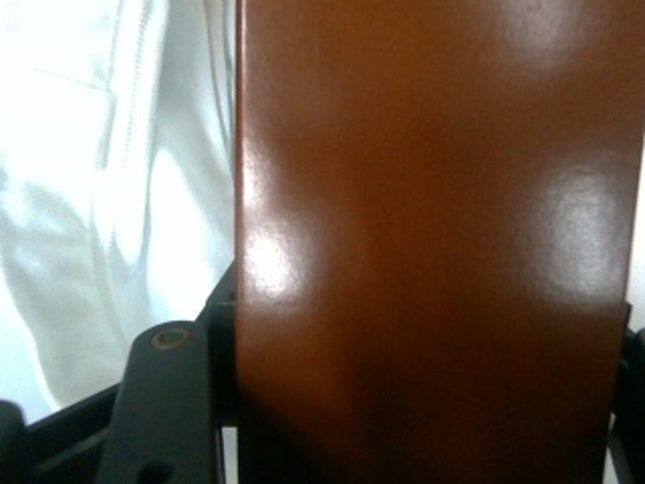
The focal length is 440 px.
Looking at this photo, what's the depth of point <535, 251>?
Answer: roughly 0.066m
Depth check: which is nearer the camera, point <470, 184> or point <63, 204>?
Answer: point <470, 184>
Depth estimate for point <472, 152>, please.
Answer: roughly 0.065m
Need the farther of point <283, 390> and point <176, 309> from the camera.
Answer: point <176, 309>
What's the depth of point <631, 146> in this frame?
Answer: roughly 0.062m
Based on this photo, what's the distance between point <535, 251> and point <63, 204>?
Answer: roughly 0.130m
